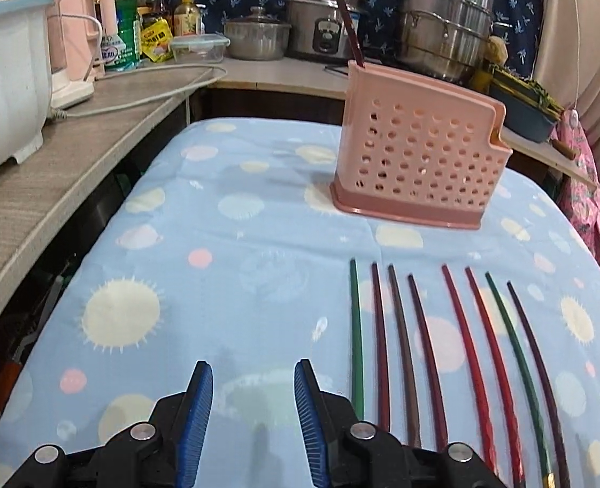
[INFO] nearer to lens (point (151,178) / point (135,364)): point (135,364)
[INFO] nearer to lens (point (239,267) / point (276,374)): point (276,374)
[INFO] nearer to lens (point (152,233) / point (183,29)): point (152,233)
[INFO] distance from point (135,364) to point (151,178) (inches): 9.3
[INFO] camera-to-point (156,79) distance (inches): 19.2
